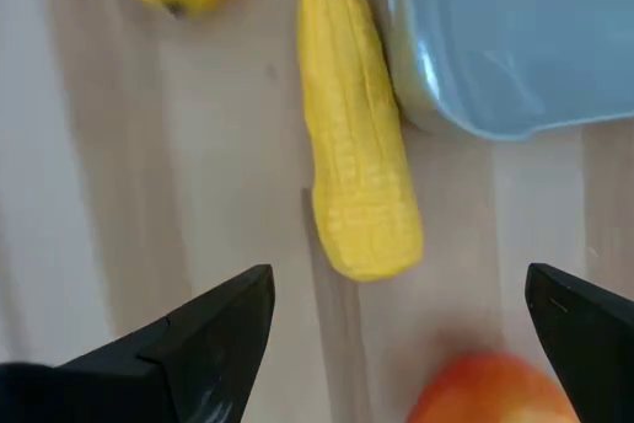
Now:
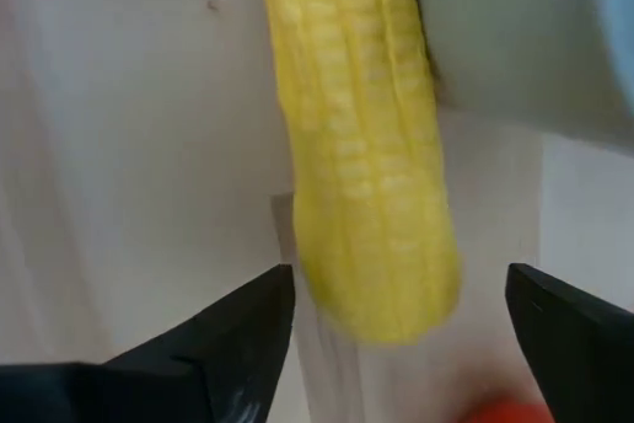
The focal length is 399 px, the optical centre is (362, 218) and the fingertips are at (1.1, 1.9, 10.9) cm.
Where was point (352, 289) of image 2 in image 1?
[344, 238]
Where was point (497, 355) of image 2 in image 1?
[471, 315]
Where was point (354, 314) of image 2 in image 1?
[346, 251]
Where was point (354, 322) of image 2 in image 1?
[348, 262]
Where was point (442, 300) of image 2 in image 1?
[408, 250]
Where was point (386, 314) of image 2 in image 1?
[367, 256]
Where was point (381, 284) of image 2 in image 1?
[362, 231]
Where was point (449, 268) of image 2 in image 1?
[412, 228]
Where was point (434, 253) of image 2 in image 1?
[400, 217]
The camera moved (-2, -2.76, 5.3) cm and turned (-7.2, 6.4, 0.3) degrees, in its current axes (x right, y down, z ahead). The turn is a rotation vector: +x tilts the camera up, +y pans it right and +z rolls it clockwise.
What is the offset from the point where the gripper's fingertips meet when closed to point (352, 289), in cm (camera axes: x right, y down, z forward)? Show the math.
Match in image 1: (344, 238)
Lens distortion: small
Without the rotation = (344, 238) rotated by (7.2, -6.4, -0.3) degrees = (299, 188)
Parallax in y = 188 - 289 = -101 px
Pixels from centre = 188 - 218 = -30 px
Depth = (focal length * move down - pixels from centre * move ahead) / parallax = (399 * (-2.76) - (-30) * 5.3) / (-101) = (-1101.24 - (-159)) / (-101) = -942.24 / (-101) = 9.3 cm
Right of the camera = (x - centre x) * depth / focal length = (352 - 362) * 9.3 / 399 = -0.2 cm
Down from the camera = (y - centre y) * depth / focal length = (289 - 218) * 9.3 / 399 = 1.7 cm
Offset = (right, down, depth) - fingertips = (-0.2, 1.7, 9.3) - (1.1, 1.9, 10.9) = (-1.3, -0.2, -1.6) cm
Is that point where the fingertips would close? yes
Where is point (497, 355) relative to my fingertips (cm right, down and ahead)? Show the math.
Match in image 1: (471, 315)
Lens distortion: small
Without the rotation = (471, 315) rotated by (7.2, -6.4, -0.3) degrees = (423, 261)
Parallax in y = 261 - 355 = -94 px
Pixels from centre = 261 - 218 = 43 px
Depth = (focal length * move down - pixels from centre * move ahead) / parallax = (399 * (-2.76) - 43 * 5.3) / (-94) = (-1101.24 - 227.9) / (-94) = -1329.14 / (-94) = 14.1 cm
Right of the camera = (x - centre x) * depth / focal length = (497 - 362) * 14.1 / 399 = 4.8 cm
Down from the camera = (y - centre y) * depth / focal length = (355 - 218) * 14.1 / 399 = 4.8 cm
Offset = (right, down, depth) - fingertips = (4.8, 4.8, 14.1) - (1.1, 1.9, 10.9) = (3.7, 2.9, 3.2) cm
Is that point where the fingertips would close? no
